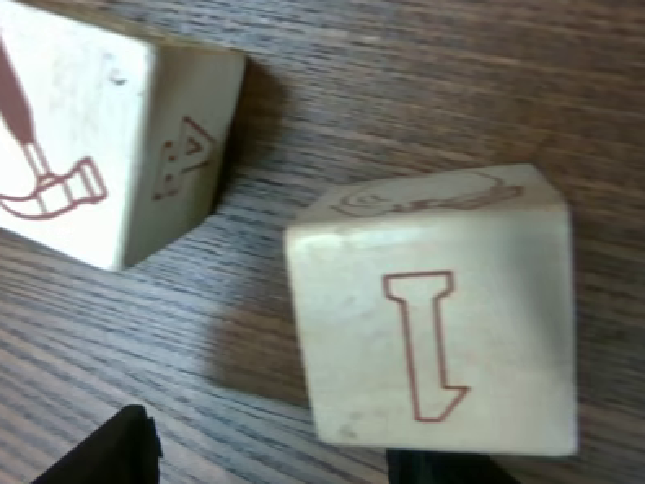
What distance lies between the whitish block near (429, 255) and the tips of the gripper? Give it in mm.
53

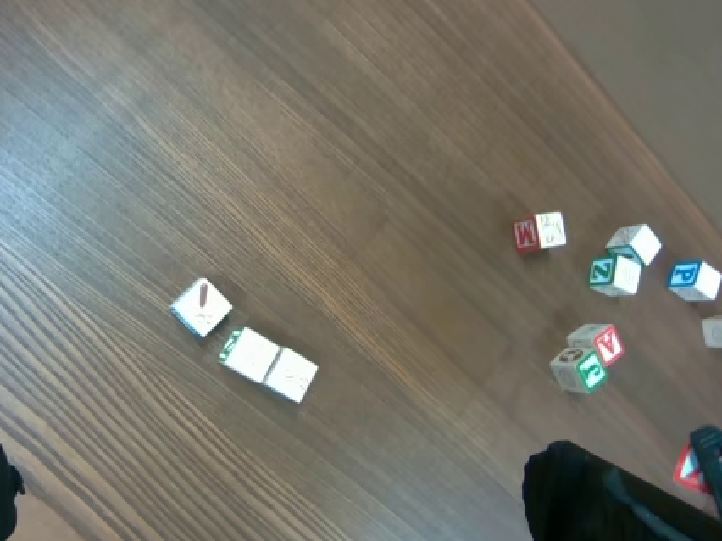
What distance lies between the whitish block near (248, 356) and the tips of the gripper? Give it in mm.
296

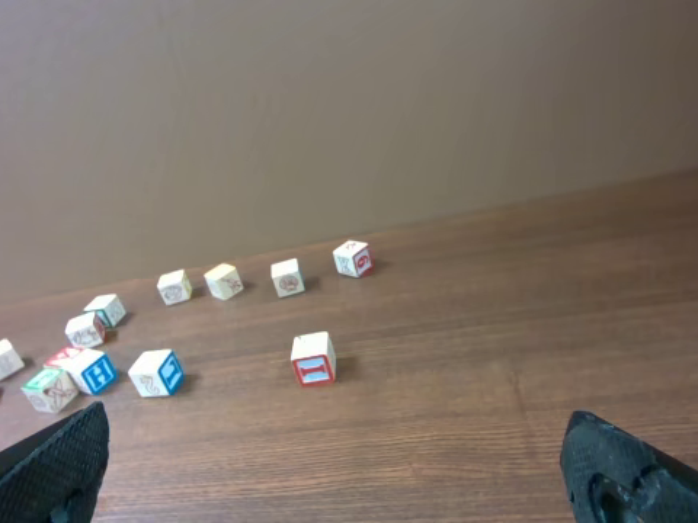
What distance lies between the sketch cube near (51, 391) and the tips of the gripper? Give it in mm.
438

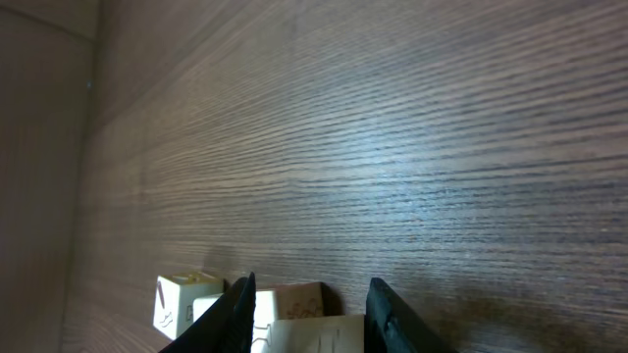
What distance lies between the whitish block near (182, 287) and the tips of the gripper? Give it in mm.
112

